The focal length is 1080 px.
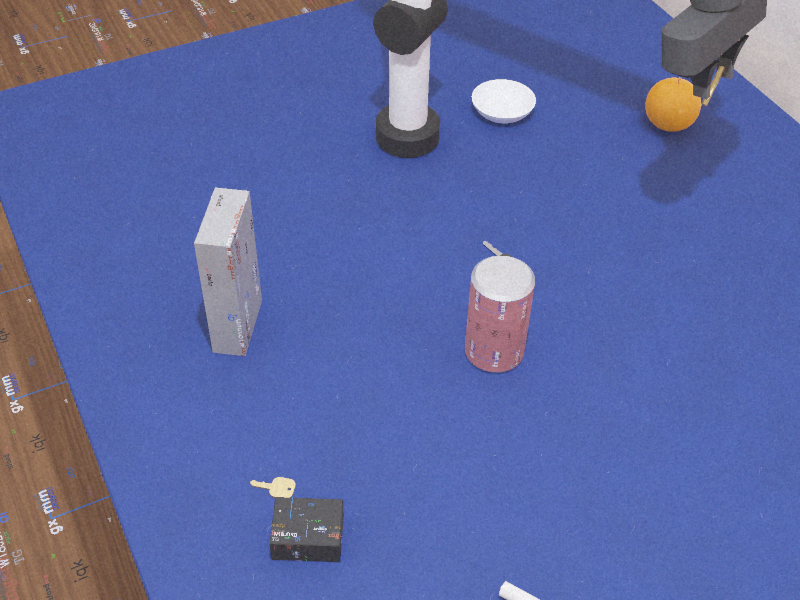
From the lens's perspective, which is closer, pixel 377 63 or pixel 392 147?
pixel 392 147

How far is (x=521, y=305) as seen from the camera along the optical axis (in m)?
1.106

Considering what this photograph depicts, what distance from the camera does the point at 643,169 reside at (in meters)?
1.421

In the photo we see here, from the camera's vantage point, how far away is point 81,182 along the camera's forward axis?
1385 millimetres

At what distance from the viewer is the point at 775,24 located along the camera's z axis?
5.216ft

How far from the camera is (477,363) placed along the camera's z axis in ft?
3.863

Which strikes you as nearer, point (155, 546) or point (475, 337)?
point (155, 546)

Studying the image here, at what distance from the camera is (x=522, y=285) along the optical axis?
1.104 metres

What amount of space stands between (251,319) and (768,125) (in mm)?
777

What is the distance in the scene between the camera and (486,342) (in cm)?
114.5

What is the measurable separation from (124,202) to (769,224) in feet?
2.658

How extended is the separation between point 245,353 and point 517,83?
58.2 centimetres

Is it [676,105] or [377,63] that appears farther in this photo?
[377,63]

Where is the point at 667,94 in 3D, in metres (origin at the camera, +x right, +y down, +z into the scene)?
(0.354, -0.272, 1.430)

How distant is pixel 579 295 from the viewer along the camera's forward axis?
126.4 centimetres

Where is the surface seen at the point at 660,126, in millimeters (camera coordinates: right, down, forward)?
(351, -234, 1455)

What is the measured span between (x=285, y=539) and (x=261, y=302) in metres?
0.332
